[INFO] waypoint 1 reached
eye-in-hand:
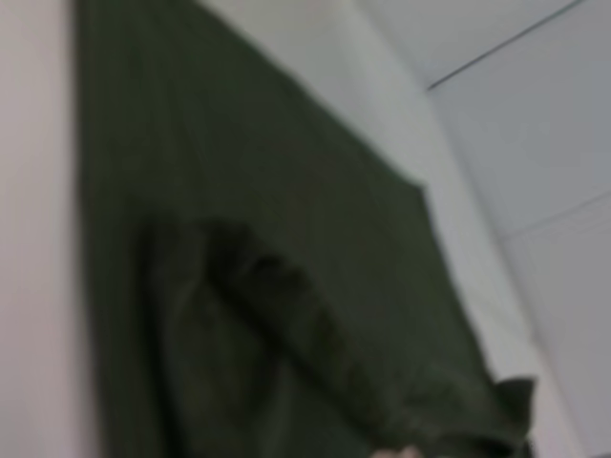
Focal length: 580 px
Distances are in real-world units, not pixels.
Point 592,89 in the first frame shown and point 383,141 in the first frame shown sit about 52.4 centimeters from each other.
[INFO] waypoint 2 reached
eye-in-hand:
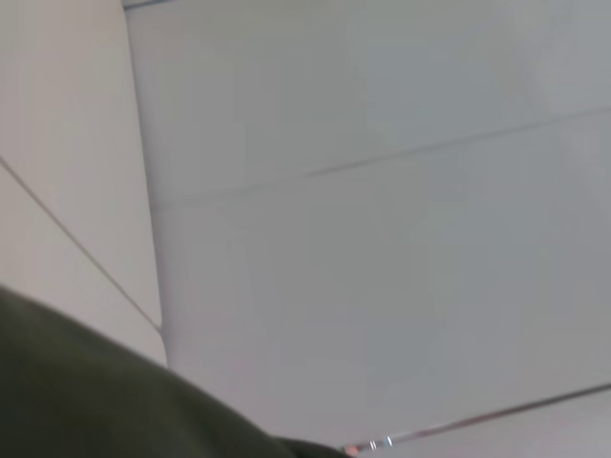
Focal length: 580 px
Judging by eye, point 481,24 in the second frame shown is 91.1 centimeters from the camera.
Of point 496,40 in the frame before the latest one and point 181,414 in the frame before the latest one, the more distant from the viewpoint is point 496,40 in the frame before the latest one.
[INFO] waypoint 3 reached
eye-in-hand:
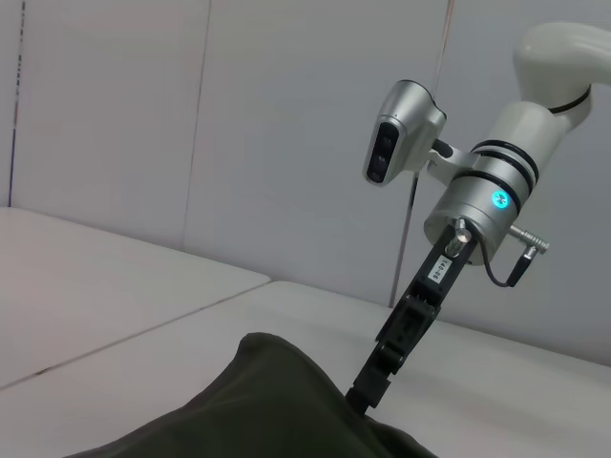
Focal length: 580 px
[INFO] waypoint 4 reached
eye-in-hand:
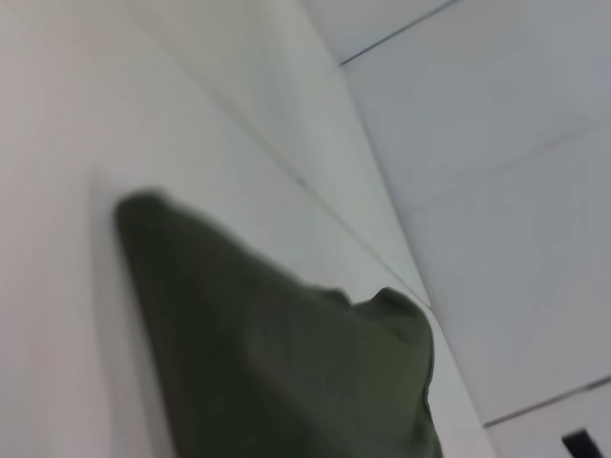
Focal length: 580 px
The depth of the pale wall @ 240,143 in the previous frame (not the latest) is 92.8 centimeters.
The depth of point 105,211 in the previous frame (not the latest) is 104.6 centimeters.
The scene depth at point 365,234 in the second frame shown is 78.2 centimeters.
